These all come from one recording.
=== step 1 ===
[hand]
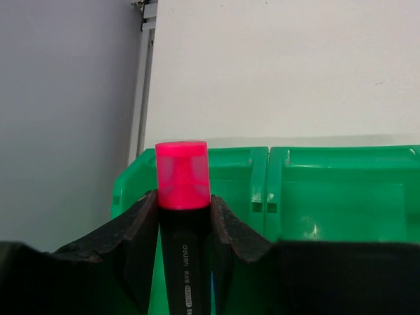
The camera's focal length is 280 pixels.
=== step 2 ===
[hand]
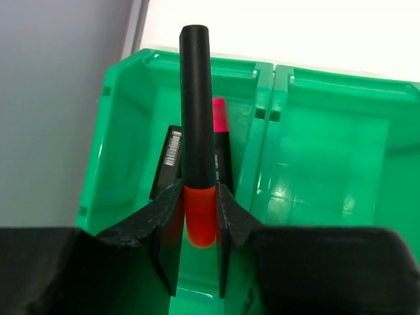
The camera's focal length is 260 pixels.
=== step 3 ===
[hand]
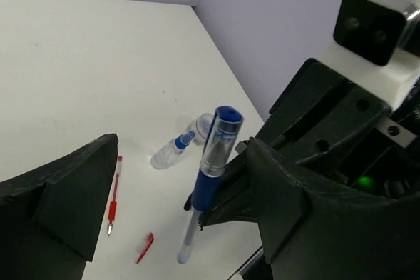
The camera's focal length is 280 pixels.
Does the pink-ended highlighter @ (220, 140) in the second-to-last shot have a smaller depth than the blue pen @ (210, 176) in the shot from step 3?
nope
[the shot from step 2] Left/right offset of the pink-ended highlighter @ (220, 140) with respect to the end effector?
right by 1.4 cm
